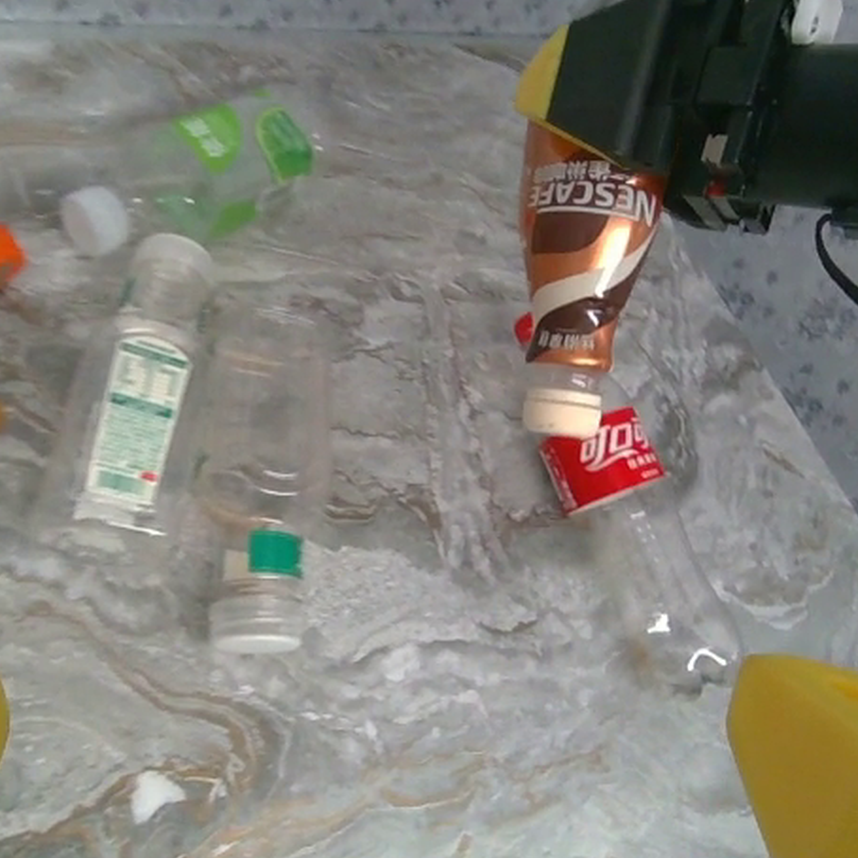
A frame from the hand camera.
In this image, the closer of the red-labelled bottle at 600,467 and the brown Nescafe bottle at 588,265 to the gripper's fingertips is the brown Nescafe bottle.
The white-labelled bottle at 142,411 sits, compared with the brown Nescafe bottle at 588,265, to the left in the photo.
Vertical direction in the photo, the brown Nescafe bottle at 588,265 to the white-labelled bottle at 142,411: down.
